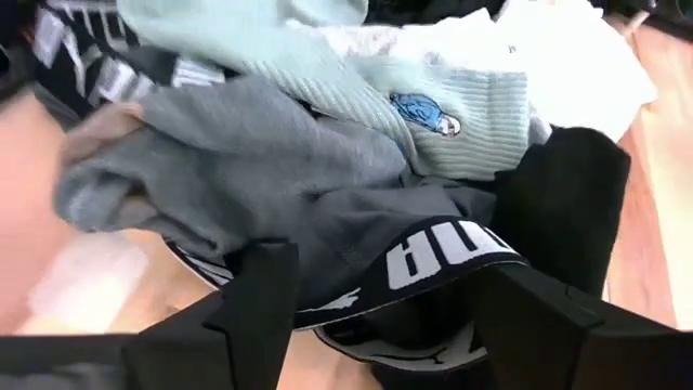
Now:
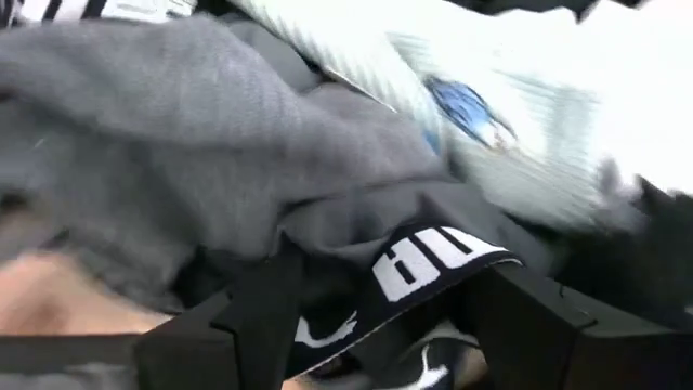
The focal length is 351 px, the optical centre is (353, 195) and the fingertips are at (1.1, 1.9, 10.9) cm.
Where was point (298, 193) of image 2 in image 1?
[319, 186]
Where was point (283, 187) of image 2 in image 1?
[309, 183]
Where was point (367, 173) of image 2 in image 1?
[367, 170]
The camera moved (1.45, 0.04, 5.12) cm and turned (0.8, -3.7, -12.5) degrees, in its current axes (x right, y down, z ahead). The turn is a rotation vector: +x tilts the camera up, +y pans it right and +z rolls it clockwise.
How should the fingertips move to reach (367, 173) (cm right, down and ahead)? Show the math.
In image 1: (367, 170)
Lens distortion: small
Without the rotation = (367, 170) rotated by (-0.8, 3.7, 12.5) degrees = (394, 181)
Shift in x = 394 - 367 = 27 px
Pixels from centre = 394 - 353 = 41 px
Depth = (focal length * move right - pixels from centre * move ahead) / shift = (351 * 1.45 - 41 * 5.12) / 27 = (508.95 - 209.92) / 27 = 299.03 / 27 = 11.1 cm
Right of the camera = (x - centre x) * depth / focal length = (367 - 353) * 11.1 / 351 = 0.4 cm
Down from the camera = (y - centre y) * depth / focal length = (173 - 195) * 11.1 / 351 = -0.7 cm
Offset = (right, down, depth) - fingertips = (0.4, -0.7, 11.1) - (1.1, 1.9, 10.9) = (-0.7, -2.6, 0.2) cm
Is that point where the fingertips would close? no
